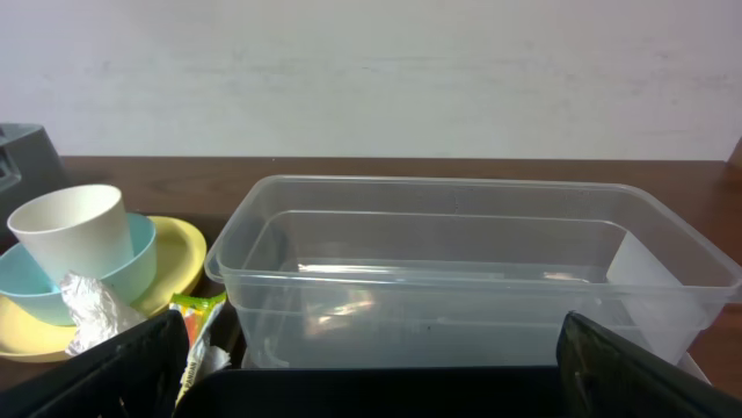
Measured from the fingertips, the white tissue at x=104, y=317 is 24 cm away.
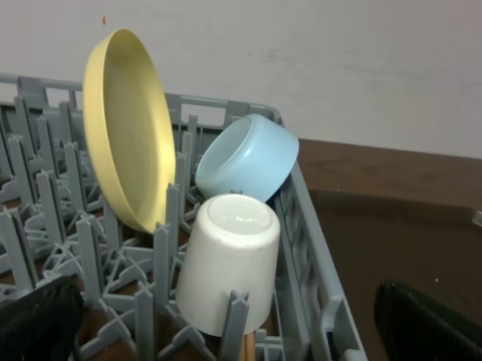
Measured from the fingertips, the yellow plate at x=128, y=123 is 27 cm away.
